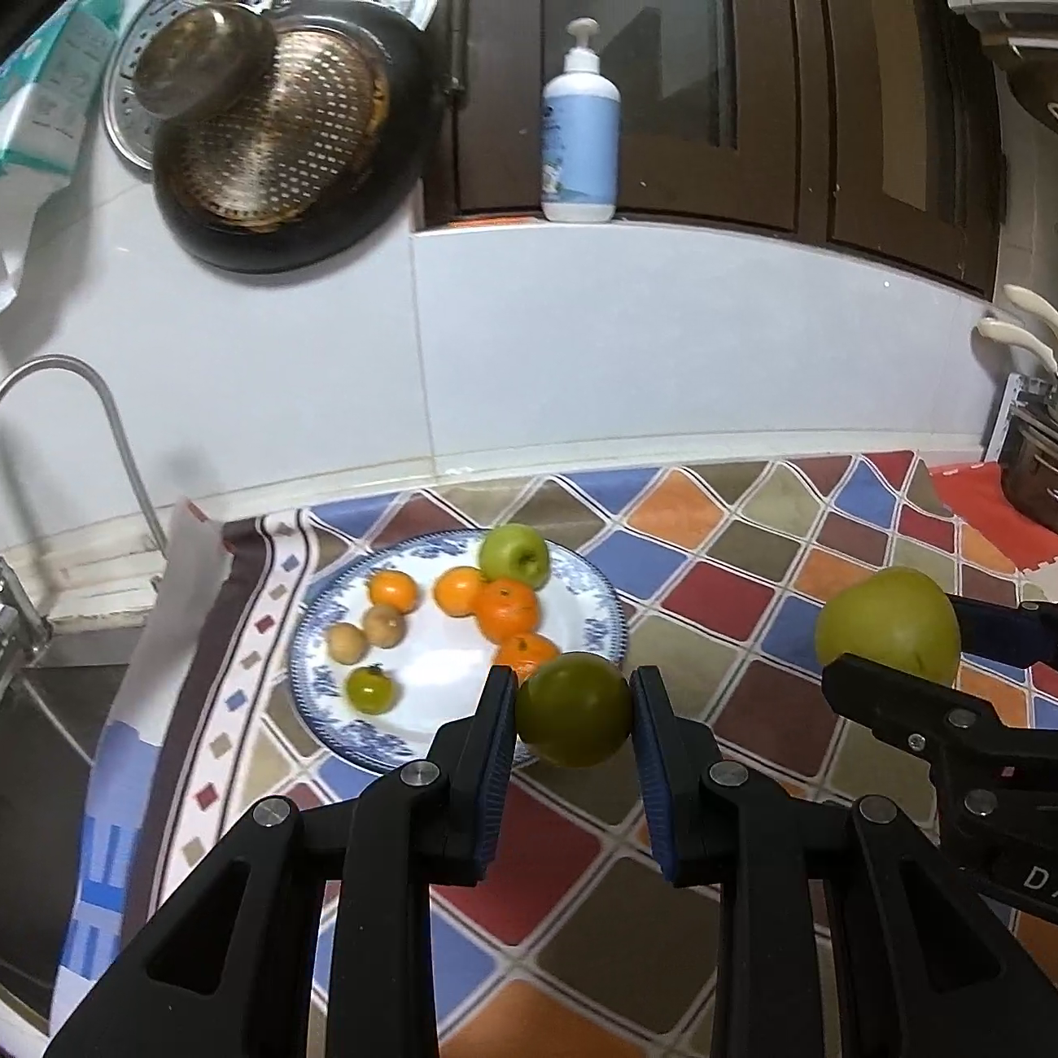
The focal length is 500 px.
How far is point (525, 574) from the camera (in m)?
0.330
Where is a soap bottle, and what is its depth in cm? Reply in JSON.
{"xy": [581, 131], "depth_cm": 27.5}
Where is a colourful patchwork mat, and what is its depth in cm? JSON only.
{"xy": [741, 586], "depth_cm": 36.1}
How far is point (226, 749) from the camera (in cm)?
23.3
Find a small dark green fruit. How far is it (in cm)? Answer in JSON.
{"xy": [575, 709], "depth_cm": 10.2}
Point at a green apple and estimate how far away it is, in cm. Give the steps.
Location: (515, 553)
Edges: (479, 547), (550, 562)
Span in pixels = √((550 - 479)² + (562 - 547)²) = 73 px
Real span ≈ 4.9 cm
Distance = focal length · real span / span in pixels = 500 · 4.9 / 73 = 33.6 cm
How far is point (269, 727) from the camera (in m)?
0.250
